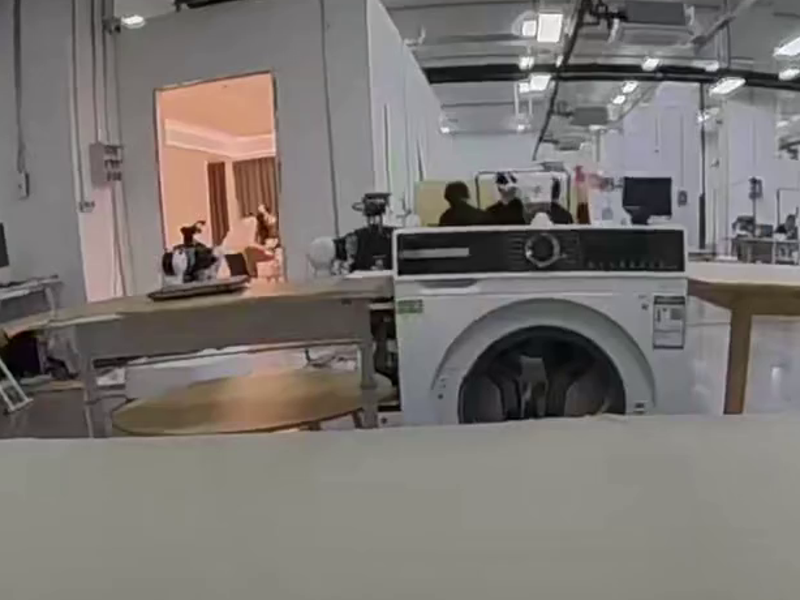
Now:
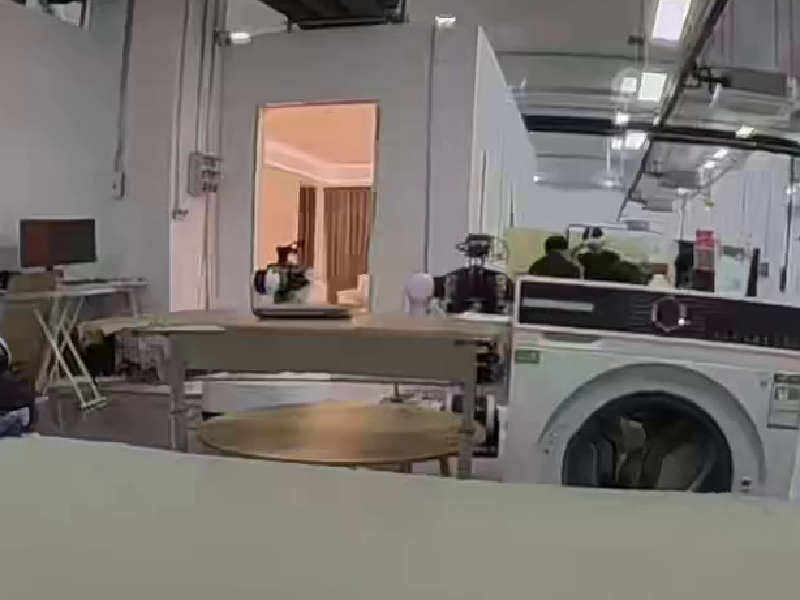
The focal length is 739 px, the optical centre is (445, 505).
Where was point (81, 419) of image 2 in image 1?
[9, 422]
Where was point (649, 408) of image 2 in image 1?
[543, 344]
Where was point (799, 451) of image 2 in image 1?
[688, 369]
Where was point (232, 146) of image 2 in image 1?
[132, 133]
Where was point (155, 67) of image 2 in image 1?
[47, 63]
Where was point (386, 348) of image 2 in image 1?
[287, 315]
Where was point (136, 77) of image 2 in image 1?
[29, 76]
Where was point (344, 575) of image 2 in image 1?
[217, 528]
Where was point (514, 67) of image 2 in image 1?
[408, 22]
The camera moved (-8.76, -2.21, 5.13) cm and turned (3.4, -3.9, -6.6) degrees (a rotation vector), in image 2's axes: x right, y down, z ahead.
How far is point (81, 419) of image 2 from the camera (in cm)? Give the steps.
In image 1: (9, 422)
Lens distortion: too large to triangulate
Estimated depth ≈ 408.8 cm
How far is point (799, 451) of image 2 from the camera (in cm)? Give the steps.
In image 1: (688, 369)
Lens distortion: too large to triangulate
Estimated depth ≈ 140.3 cm
